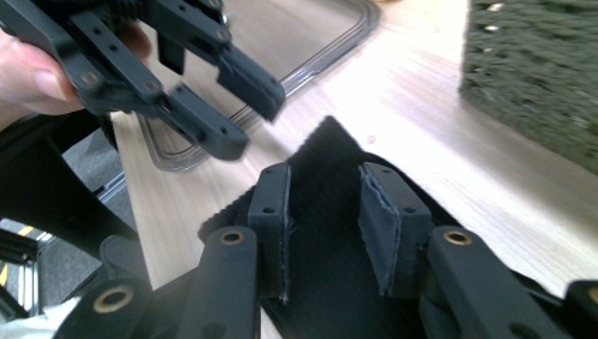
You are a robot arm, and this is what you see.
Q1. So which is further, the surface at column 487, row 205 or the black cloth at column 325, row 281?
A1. the surface at column 487, row 205

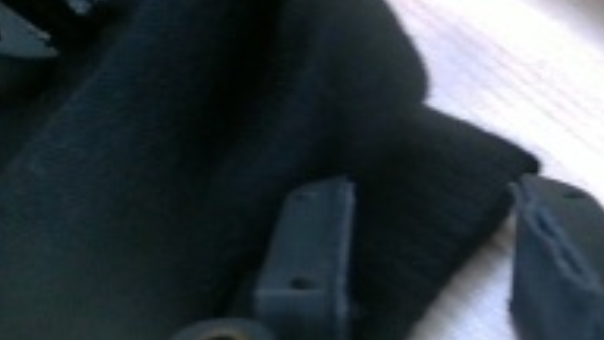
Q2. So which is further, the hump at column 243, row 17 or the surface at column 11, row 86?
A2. the surface at column 11, row 86

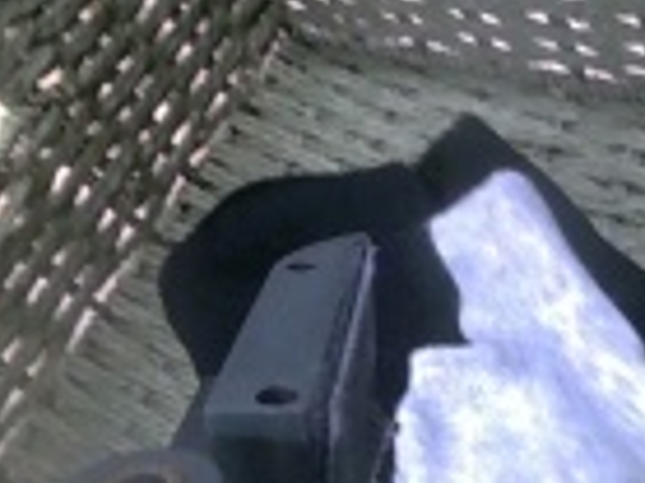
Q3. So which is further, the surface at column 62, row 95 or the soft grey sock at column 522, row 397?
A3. the surface at column 62, row 95

